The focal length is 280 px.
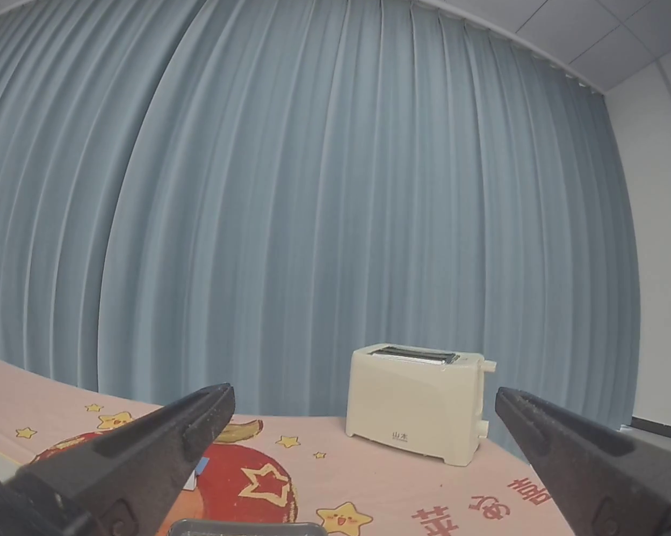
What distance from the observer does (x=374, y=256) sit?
1102mm

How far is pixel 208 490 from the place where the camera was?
287mm

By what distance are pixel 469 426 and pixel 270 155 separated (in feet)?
3.62

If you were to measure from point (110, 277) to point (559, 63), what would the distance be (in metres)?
3.12

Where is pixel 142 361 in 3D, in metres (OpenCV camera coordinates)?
(-0.739, 0.358, 0.939)

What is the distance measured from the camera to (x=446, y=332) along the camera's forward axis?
1.12 m

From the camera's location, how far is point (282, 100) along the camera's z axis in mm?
1111

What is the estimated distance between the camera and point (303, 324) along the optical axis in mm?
1042

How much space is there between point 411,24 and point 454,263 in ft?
4.68

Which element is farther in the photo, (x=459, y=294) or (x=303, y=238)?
(x=459, y=294)

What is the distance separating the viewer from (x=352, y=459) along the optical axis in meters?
0.39

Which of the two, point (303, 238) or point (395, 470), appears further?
point (303, 238)

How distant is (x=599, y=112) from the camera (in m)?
1.51

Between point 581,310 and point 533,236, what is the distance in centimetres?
57.6

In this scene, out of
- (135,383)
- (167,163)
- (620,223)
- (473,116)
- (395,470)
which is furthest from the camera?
(620,223)

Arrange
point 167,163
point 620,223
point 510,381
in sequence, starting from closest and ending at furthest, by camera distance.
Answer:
point 167,163 < point 510,381 < point 620,223

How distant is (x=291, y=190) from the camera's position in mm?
1079

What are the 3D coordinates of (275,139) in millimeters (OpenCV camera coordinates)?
(-258, -527, 1088)

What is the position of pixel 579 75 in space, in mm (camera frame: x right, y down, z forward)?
(1984, -1597, 1470)

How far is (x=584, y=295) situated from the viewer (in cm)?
126.8

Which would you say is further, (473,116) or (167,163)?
(473,116)

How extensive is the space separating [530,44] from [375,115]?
1593 millimetres

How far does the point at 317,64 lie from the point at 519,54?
1.50m
